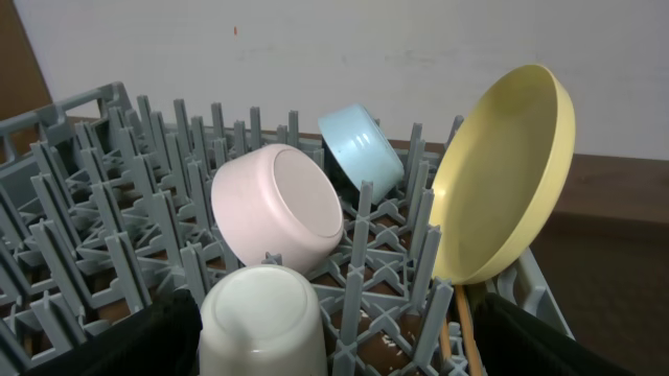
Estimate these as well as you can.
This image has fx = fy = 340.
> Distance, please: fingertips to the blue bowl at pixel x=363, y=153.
25.7 cm
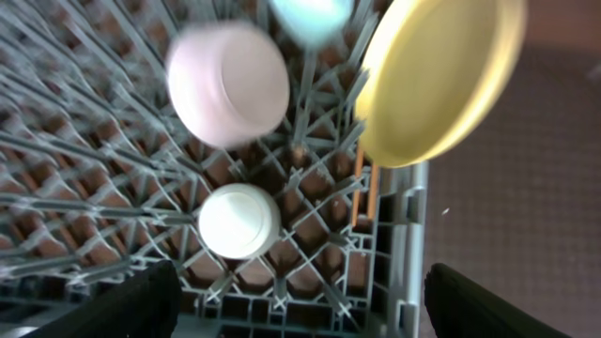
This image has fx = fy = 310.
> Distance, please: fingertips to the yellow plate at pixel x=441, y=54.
24.7 cm
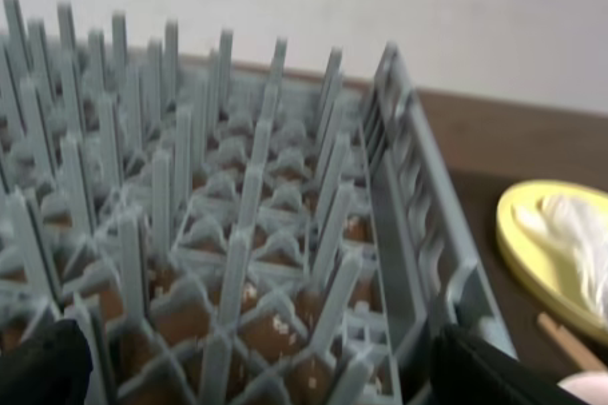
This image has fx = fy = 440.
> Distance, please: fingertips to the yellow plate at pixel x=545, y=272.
33.7 cm
